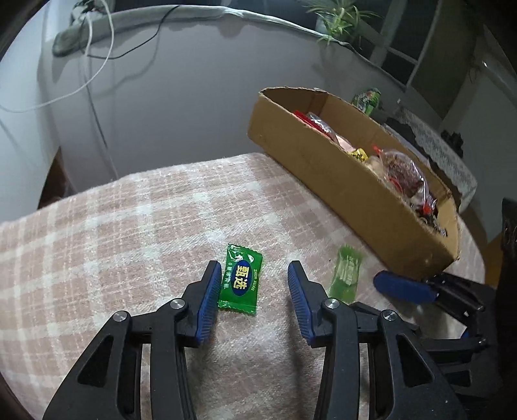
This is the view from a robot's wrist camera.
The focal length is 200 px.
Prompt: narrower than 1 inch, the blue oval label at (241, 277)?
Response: yes

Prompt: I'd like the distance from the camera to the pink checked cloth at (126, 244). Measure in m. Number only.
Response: 0.116

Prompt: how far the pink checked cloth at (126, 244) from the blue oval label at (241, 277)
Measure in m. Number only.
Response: 0.083

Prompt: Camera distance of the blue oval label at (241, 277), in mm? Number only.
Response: 119

